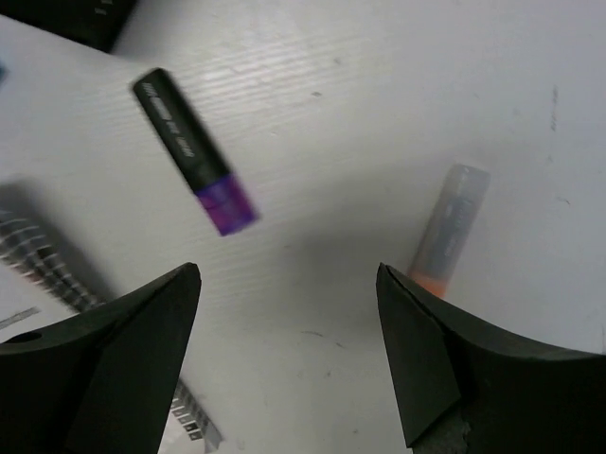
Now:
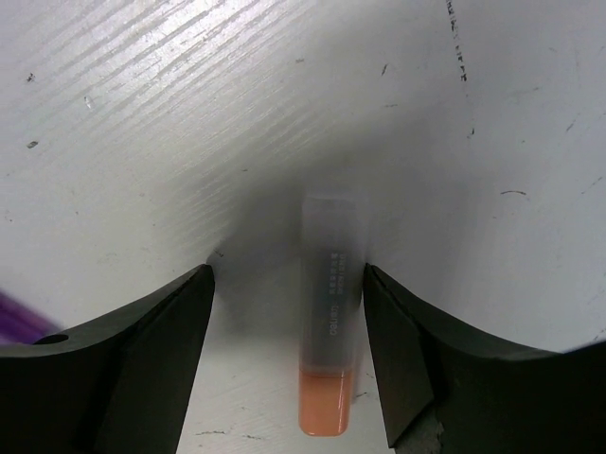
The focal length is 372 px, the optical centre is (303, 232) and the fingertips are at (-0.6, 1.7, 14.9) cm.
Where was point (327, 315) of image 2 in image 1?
[446, 241]
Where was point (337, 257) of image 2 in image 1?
[466, 204]
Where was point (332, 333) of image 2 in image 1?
[446, 254]
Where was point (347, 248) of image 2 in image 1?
[474, 200]
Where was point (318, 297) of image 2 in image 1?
[446, 227]
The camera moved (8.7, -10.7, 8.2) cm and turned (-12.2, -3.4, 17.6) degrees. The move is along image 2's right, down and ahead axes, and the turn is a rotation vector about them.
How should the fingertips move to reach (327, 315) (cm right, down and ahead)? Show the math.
In image 1: (446, 241)
Lens distortion: small
Corrected for the turn = (446, 241) rotated by (12.2, 3.4, -17.6) degrees = (460, 111)
Parallax in y = 111 - 315 = -204 px
Pixels from centre = 111 - 232 = -121 px
Depth = (focal length * move down - pixels from centre * move ahead) / parallax = (372 * (-10.7) - (-121) * 8.2) / (-204) = (-3980.4 - (-992.2)) / (-204) = -2988.2 / (-204) = 14.6 cm
Right of the camera = (x - centre x) * depth / focal length = (327 - 303) * 14.6 / 372 = 0.9 cm
Down from the camera = (y - centre y) * depth / focal length = (315 - 232) * 14.6 / 372 = 3.3 cm
Offset = (right, down, depth) - fingertips = (0.9, 3.3, 14.6) - (-0.6, 1.7, 14.9) = (1.5, 1.6, -0.3) cm
Is that point where the fingertips would close? yes
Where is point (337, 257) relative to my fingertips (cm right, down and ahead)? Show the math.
In image 1: (466, 204)
Lens distortion: small
Corrected for the turn = (466, 204) rotated by (12.2, 3.4, -17.6) degrees = (472, 64)
Parallax in y = 64 - 257 = -193 px
Pixels from centre = 64 - 232 = -168 px
Depth = (focal length * move down - pixels from centre * move ahead) / parallax = (372 * (-10.7) - (-168) * 8.2) / (-193) = (-3980.4 - (-1377.6)) / (-193) = -2602.8 / (-193) = 13.5 cm
Right of the camera = (x - centre x) * depth / focal length = (337 - 303) * 13.5 / 372 = 1.2 cm
Down from the camera = (y - centre y) * depth / focal length = (257 - 232) * 13.5 / 372 = 0.9 cm
Offset = (right, down, depth) - fingertips = (1.2, 0.9, 13.5) - (-0.6, 1.7, 14.9) = (1.8, -0.8, -1.4) cm
Is that point where the fingertips would close? maybe
